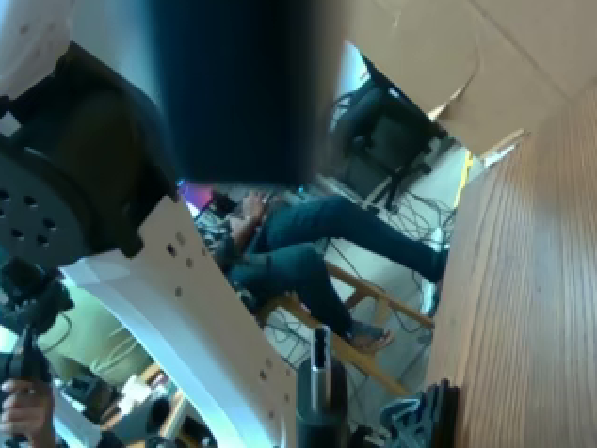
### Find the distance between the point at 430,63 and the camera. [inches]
About 32.4 in.

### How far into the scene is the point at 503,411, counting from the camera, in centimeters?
Estimated at 49.5 cm.

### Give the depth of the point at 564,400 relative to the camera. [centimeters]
That's 44.6 cm.

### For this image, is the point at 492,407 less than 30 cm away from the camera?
no

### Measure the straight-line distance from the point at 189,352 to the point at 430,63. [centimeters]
60.0 cm

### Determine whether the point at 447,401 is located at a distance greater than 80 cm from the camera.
no

